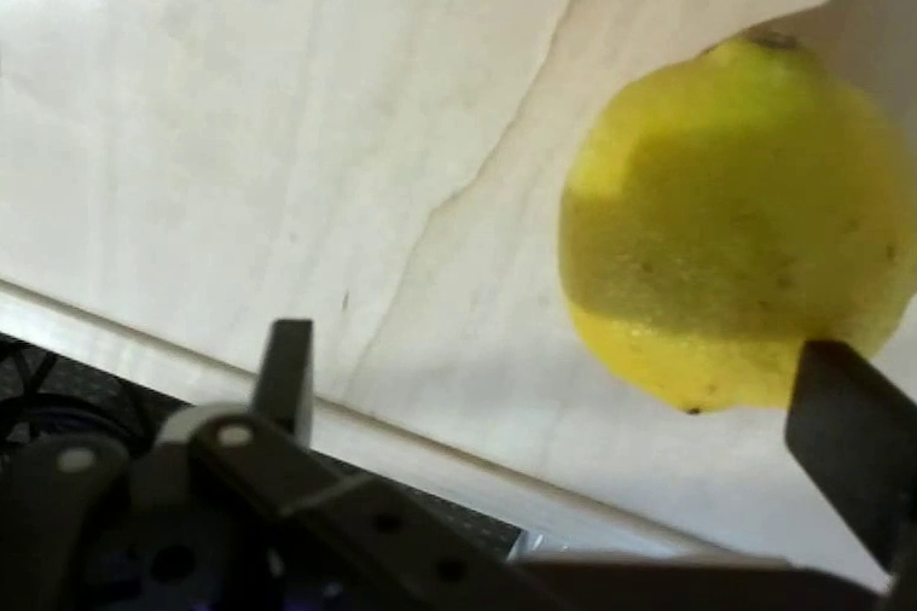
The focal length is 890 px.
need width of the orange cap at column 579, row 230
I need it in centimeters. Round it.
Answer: Not in the image.
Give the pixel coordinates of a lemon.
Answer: column 737, row 217
